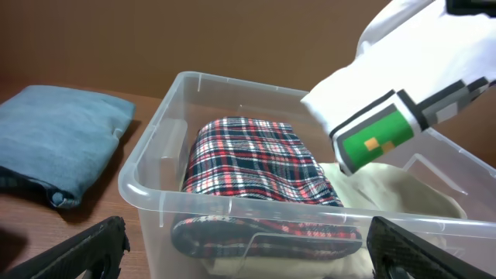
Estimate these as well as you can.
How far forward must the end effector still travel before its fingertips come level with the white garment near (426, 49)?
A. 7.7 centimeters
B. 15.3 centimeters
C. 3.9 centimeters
B. 15.3 centimeters
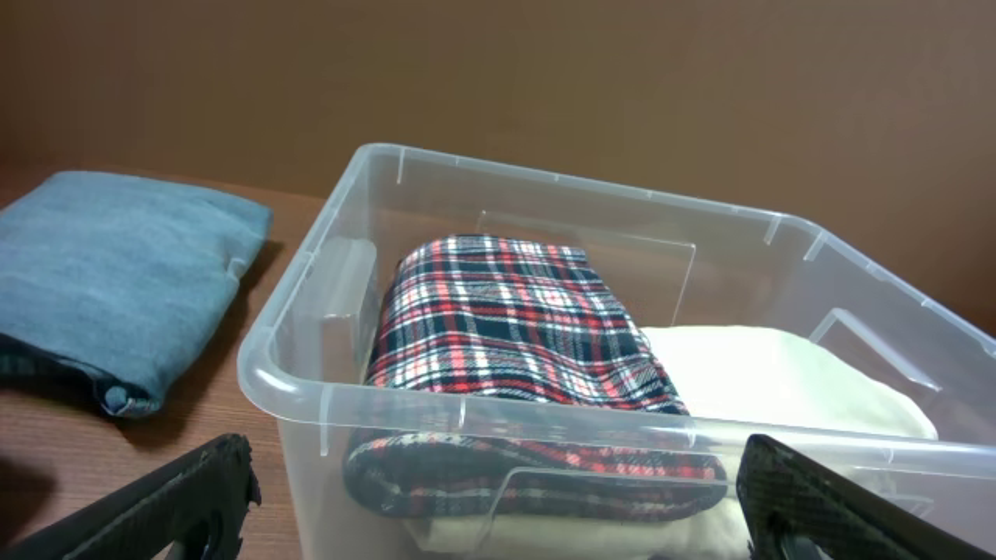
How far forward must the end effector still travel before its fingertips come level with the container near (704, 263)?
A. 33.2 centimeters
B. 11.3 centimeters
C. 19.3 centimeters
A. 33.2 centimeters
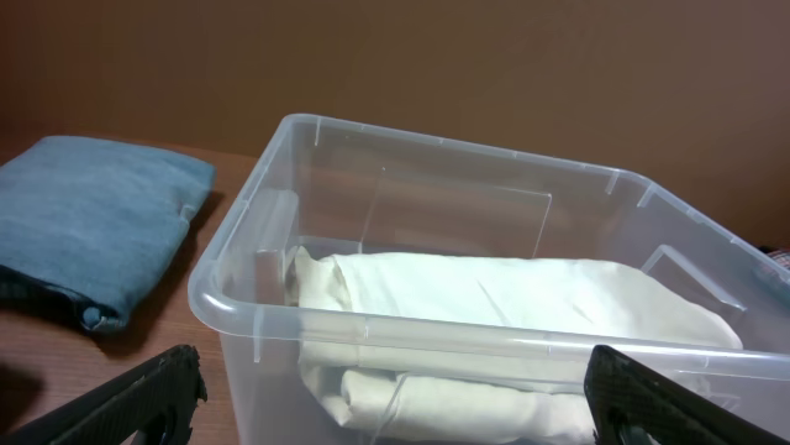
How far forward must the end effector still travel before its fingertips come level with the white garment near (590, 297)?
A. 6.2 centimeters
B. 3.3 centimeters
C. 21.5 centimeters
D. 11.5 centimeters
C. 21.5 centimeters
